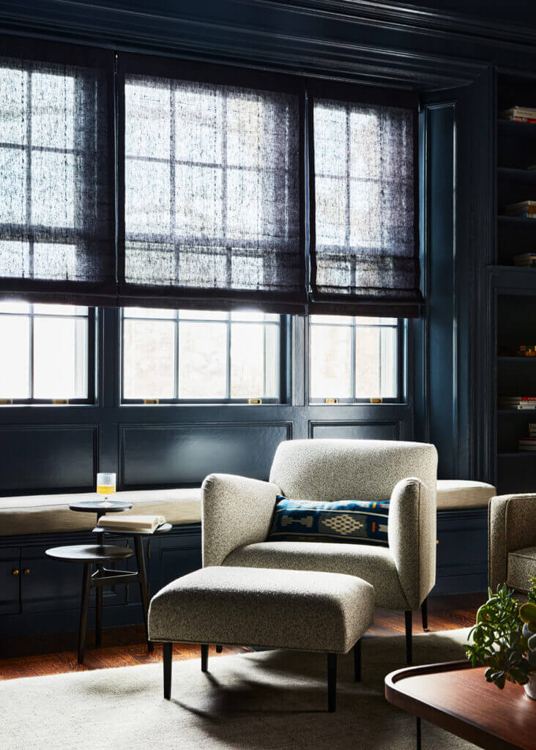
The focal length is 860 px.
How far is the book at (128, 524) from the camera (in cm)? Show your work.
Opposite edges: (97, 523), (166, 524)
Physical size: about 28.3 cm
Size in pixels = sqrt((166 - 97)^2 + (524 - 523)^2) = 69 px
Distance from the camera = focal length * physical size / size in pixels = 860 * 28.3 / 69 = 352.7 cm
